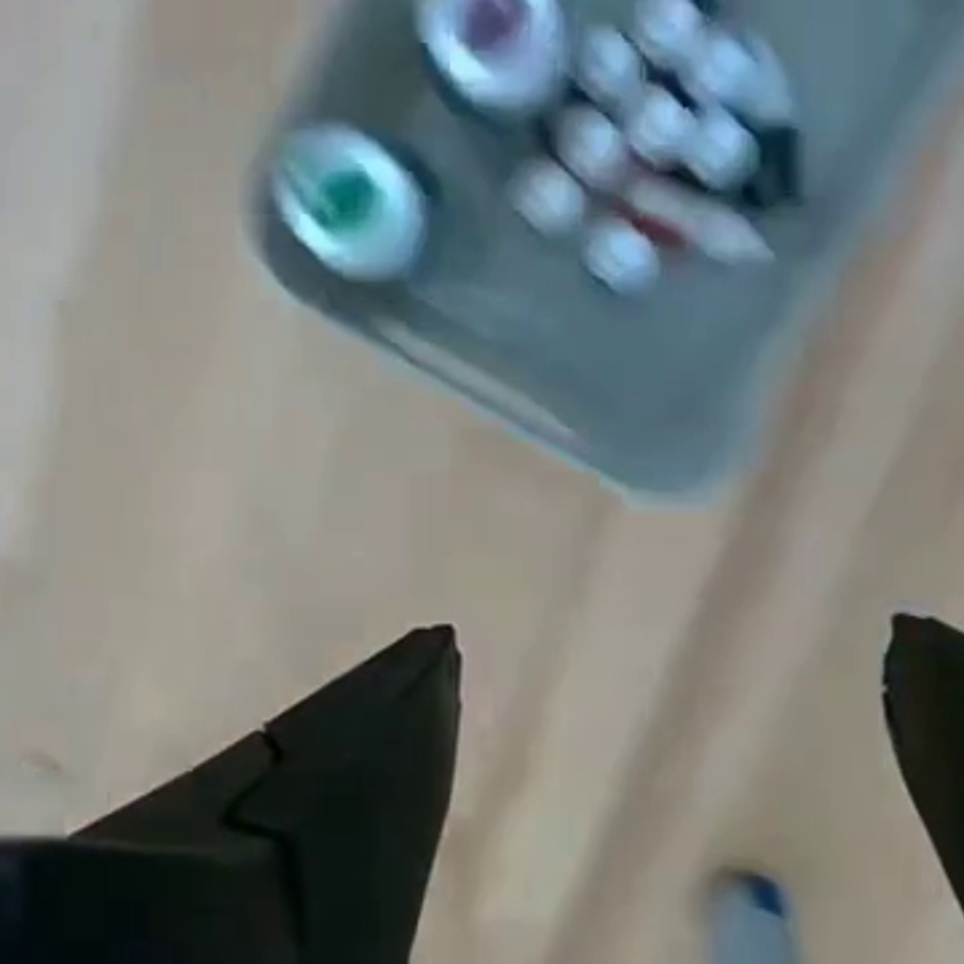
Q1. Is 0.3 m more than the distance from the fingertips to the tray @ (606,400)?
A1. Yes

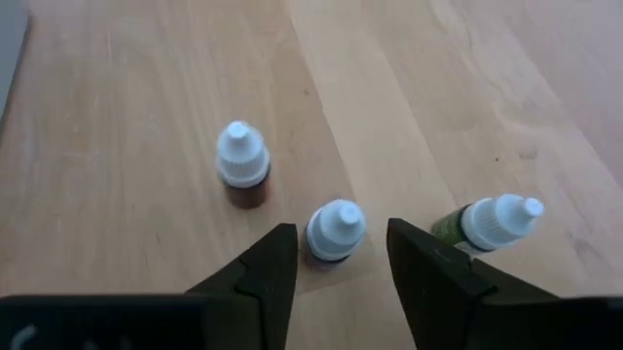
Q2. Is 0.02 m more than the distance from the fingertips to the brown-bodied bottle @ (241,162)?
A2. No

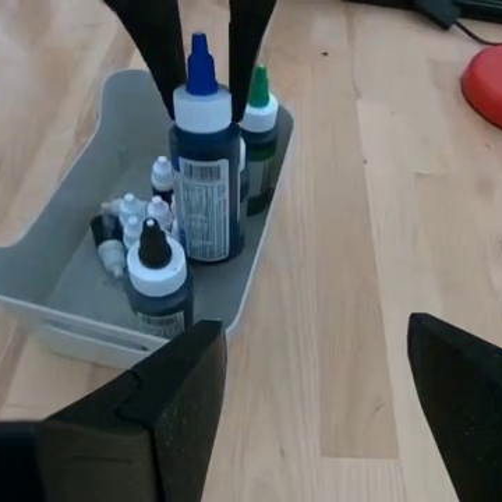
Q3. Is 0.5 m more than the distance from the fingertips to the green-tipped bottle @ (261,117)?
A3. Yes

